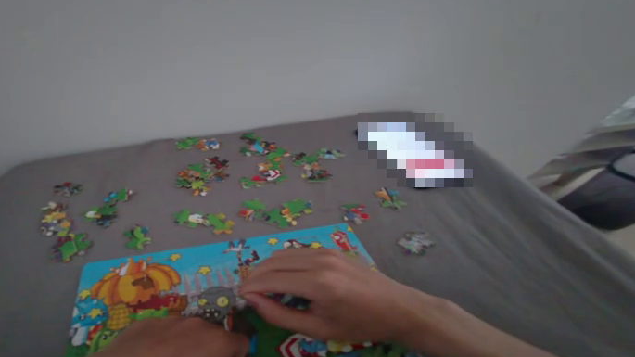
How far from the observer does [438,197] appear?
41.1cm

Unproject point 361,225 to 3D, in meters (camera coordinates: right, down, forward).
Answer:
(0.046, 0.071, 0.362)

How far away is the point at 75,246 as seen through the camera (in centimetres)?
27.2

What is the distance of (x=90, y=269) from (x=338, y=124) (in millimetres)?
441

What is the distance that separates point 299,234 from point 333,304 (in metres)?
0.14

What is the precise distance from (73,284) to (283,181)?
0.28 metres

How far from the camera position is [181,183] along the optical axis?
0.37 m

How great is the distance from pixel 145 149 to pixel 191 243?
0.23 m

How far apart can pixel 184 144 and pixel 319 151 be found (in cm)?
20.6

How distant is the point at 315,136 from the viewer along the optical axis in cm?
48.2

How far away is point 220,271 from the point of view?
0.28 metres

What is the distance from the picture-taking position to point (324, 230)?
347 mm

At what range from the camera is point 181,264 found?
11.10 inches

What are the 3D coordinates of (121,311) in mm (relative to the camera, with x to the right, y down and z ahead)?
(-176, 164, 233)

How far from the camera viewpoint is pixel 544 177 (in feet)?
4.64

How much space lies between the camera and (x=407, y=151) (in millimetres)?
480

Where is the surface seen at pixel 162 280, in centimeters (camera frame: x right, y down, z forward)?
(-15.0, 13.6, 26.4)

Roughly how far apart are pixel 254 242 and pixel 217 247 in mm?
41
